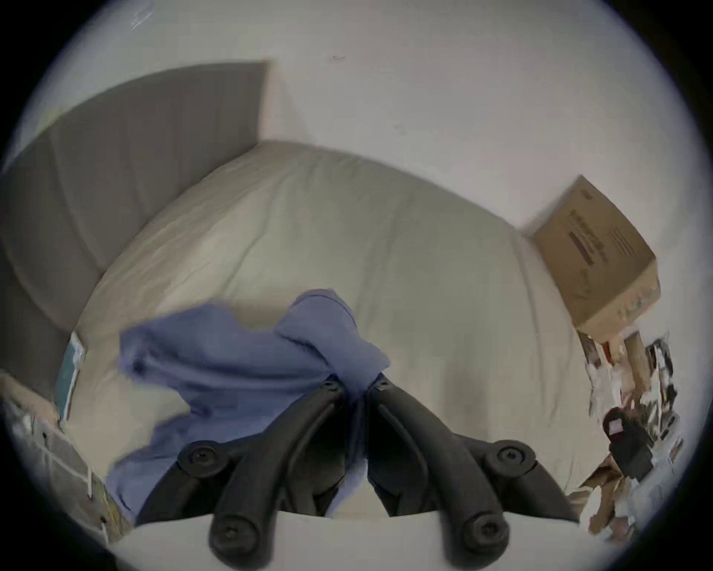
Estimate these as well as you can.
Work out whether the spot at pixel 477,324 or the spot at pixel 305,147 is the more distant one.
Answer: spot at pixel 305,147
Work out whether the spot at pixel 435,337 or the spot at pixel 495,258 is the more distant one.
Answer: spot at pixel 495,258
Work out whether the spot at pixel 306,191 or the spot at pixel 401,412 is the more distant one.
Answer: spot at pixel 306,191
what depth is the spot at pixel 416,374 at
(Unit: centimetres) A rough figure will do.
Answer: 31
Between the spot at pixel 416,374 and the spot at pixel 306,191, what's the distance, in centimetres? A rough figure will do.
Answer: 50
Give an estimate of the distance between the spot at pixel 477,324 and the spot at pixel 495,258. (Unit: centimetres) A rough figure will do.
Answer: 34
